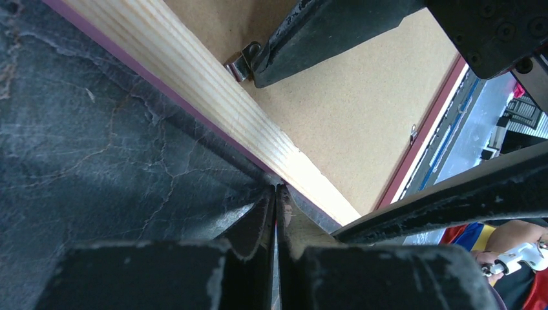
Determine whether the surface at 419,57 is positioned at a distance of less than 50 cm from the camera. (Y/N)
Y.
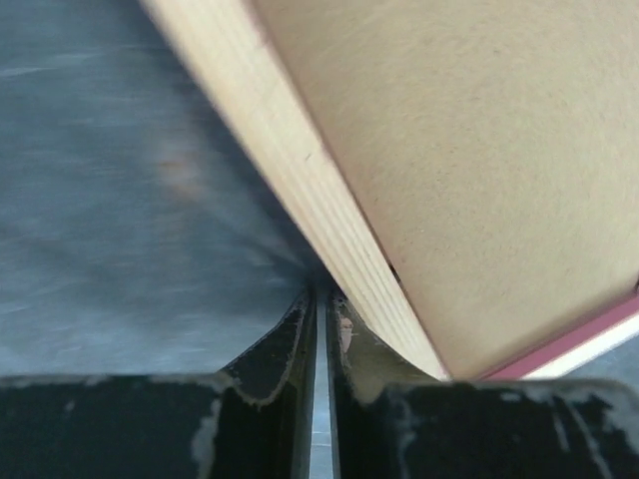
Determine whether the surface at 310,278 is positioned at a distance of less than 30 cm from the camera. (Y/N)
Y.
